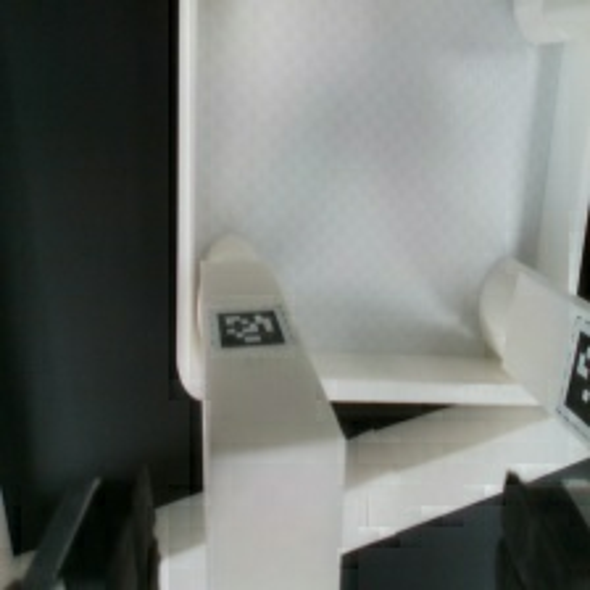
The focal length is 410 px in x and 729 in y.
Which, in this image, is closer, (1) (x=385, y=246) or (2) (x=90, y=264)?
(2) (x=90, y=264)

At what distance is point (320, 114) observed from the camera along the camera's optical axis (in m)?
0.218

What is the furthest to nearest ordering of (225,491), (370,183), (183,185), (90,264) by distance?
1. (370,183)
2. (90,264)
3. (183,185)
4. (225,491)

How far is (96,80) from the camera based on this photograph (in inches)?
7.75

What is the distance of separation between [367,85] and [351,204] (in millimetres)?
36

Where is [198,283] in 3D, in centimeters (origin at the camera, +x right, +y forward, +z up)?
(-4.7, 19.3, 0.2)

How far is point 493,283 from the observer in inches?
9.86

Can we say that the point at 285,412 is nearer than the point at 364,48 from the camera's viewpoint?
Yes

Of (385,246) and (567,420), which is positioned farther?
(385,246)

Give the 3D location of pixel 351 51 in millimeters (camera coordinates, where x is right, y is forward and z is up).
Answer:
(27, 217, 70)

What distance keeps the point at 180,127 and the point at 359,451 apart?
0.141 metres

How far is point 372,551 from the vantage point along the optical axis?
0.265 meters

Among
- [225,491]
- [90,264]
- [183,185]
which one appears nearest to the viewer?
[225,491]

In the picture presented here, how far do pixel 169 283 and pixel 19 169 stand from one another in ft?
0.241

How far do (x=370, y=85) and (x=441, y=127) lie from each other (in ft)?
0.146

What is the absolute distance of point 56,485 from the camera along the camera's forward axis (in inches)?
8.65

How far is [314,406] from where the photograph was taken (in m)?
0.101

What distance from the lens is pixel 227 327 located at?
135 mm

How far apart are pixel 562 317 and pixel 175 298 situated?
0.195m

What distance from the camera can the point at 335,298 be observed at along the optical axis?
234 millimetres

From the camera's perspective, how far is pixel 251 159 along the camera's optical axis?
214 millimetres

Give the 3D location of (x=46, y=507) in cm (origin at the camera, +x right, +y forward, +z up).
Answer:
(-13.4, 22.0, -6.4)

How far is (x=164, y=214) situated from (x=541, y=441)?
223mm
